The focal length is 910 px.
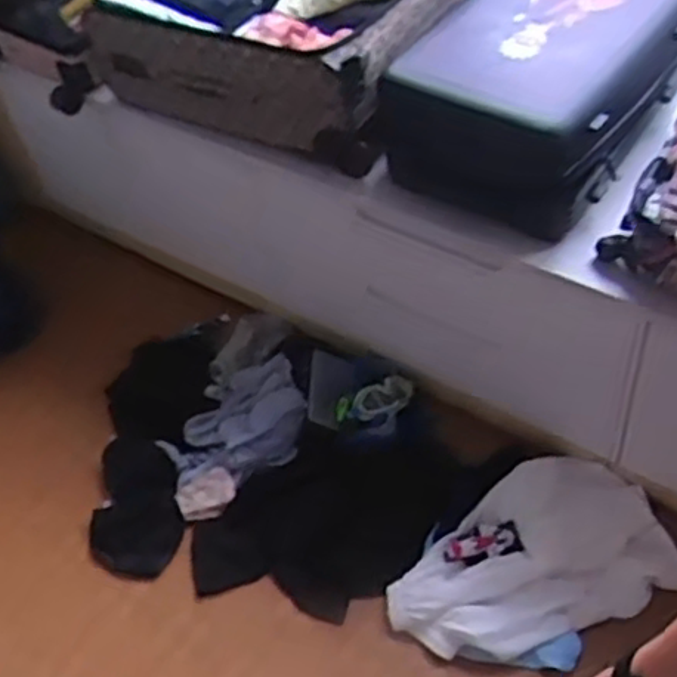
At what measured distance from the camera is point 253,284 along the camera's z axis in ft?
6.893

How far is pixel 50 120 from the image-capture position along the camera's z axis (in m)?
2.088

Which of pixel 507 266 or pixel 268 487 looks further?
pixel 268 487

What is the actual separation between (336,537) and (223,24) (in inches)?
40.24

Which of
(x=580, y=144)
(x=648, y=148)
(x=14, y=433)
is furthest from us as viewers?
(x=14, y=433)

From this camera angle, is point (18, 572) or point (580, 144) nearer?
point (580, 144)

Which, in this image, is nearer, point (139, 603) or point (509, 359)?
point (509, 359)

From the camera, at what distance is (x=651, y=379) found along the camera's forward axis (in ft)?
4.784

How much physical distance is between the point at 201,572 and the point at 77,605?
26.5 centimetres

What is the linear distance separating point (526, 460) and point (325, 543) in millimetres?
426

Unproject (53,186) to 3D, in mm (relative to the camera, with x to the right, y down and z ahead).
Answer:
(-723, -385, 2310)

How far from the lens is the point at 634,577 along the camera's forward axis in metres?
1.597

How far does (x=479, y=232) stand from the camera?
58.70 inches

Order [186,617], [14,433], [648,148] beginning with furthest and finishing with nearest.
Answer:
1. [14,433]
2. [186,617]
3. [648,148]

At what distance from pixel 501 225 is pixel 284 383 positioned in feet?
2.056

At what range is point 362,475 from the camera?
1.827 meters

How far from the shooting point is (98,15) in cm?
184.9

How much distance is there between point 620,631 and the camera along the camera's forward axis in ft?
5.085

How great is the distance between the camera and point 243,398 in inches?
76.97

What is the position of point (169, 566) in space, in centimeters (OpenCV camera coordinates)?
(-33.5, 45.3, 179.8)

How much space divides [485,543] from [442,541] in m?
0.077

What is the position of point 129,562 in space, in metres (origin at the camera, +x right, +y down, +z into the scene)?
(-0.415, 0.445, 1.803)

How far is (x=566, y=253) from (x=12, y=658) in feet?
4.212
